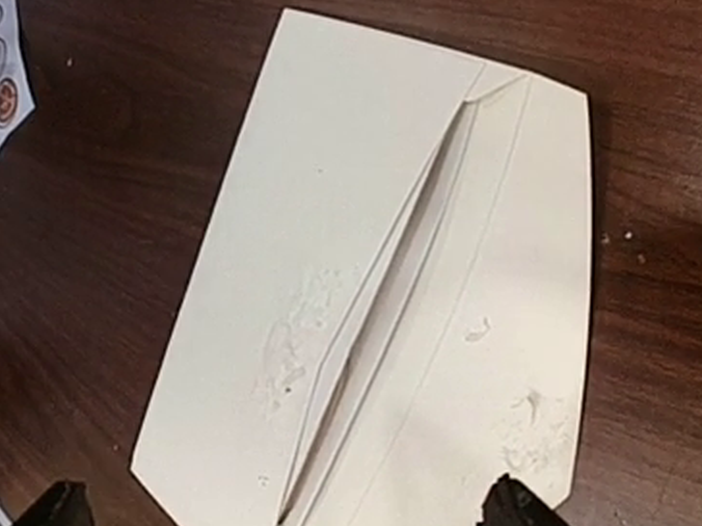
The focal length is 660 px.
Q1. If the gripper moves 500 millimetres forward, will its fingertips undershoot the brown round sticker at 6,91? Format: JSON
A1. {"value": false}

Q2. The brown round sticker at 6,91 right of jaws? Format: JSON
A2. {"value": false}

